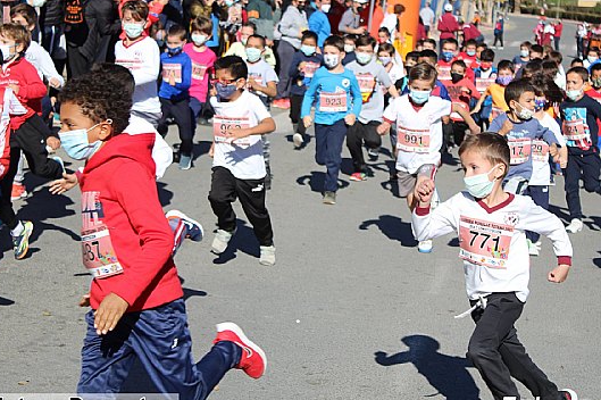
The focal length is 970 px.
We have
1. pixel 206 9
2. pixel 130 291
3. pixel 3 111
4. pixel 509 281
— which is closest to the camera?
pixel 130 291

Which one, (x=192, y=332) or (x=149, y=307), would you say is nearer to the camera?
(x=149, y=307)

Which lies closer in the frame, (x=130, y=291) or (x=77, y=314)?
(x=130, y=291)

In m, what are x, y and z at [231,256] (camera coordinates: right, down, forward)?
(-0.63, 0.51, 8.87)

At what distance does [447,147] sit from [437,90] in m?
2.04

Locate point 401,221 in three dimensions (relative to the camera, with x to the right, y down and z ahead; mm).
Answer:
(1124, 234, 10774)

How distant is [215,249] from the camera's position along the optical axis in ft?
28.3

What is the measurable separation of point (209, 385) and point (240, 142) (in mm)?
4126

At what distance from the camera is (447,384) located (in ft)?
19.9

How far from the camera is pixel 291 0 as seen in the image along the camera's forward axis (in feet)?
73.3

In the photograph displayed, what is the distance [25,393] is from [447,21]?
986 inches

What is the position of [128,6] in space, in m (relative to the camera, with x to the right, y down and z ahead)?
(-1.80, -2.03, 10.16)

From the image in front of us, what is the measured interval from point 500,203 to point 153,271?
2.14 meters

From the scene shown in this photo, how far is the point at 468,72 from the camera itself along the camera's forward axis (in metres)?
15.5

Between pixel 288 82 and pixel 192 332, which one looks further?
pixel 288 82

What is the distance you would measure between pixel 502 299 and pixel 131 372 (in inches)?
89.2

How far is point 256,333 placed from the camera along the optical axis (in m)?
6.77

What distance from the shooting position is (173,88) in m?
12.6

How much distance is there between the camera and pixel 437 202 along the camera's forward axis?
34.1 ft

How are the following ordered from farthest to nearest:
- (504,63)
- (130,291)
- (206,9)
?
(206,9), (504,63), (130,291)

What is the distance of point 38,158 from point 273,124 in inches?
87.8

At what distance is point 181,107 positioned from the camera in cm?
1270

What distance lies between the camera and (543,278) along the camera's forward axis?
8.90 metres
